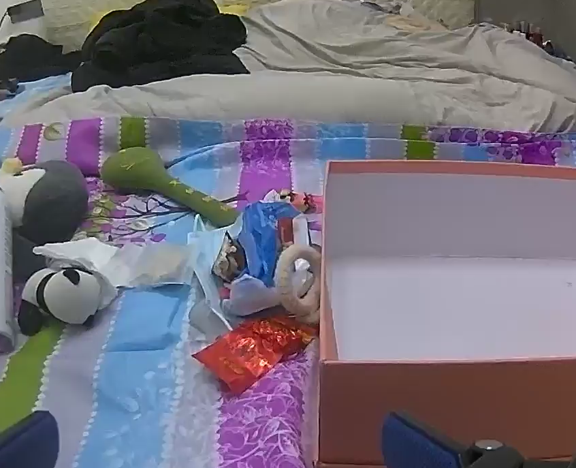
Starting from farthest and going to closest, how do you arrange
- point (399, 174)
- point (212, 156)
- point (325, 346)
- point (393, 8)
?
point (393, 8)
point (212, 156)
point (399, 174)
point (325, 346)

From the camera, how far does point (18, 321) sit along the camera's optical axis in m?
0.487

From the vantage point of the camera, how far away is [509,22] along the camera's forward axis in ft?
6.472

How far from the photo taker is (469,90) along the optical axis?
3.078 feet

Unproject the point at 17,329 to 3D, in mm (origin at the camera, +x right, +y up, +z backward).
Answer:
(-296, -100, -492)

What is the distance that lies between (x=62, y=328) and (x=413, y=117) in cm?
63.5

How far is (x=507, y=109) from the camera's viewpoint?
2.906 feet

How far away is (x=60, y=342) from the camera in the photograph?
0.467 metres

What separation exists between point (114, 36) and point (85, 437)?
3.528 ft

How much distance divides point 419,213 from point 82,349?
378 millimetres

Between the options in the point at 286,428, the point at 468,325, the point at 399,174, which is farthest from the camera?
the point at 399,174

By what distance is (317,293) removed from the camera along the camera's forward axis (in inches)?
18.27

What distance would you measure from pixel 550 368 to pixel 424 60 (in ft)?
3.152

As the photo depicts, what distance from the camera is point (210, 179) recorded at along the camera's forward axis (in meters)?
0.757

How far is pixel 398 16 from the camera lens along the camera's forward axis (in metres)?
1.317

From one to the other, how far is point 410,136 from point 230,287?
0.466m

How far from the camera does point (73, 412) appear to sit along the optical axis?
38.8 centimetres

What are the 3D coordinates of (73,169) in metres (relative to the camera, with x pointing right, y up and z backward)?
(-0.293, 0.096, -0.655)

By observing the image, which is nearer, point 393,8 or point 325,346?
point 325,346

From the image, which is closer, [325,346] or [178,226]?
[325,346]

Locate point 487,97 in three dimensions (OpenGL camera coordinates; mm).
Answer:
(400, 277, -929)

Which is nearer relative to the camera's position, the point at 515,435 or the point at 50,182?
the point at 515,435

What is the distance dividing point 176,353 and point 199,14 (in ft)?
3.389
